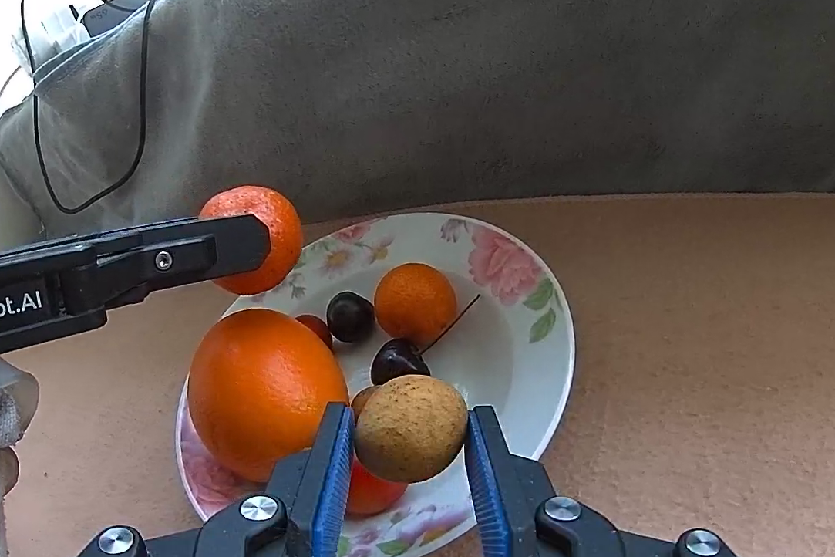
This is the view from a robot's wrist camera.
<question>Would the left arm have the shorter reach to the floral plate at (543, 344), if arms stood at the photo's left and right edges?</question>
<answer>no</answer>
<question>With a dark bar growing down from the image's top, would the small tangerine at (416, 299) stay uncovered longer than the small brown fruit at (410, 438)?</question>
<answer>no</answer>
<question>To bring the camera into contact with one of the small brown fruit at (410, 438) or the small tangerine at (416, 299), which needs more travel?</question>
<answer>the small tangerine</answer>
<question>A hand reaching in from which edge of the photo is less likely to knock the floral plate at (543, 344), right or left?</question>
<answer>left</answer>
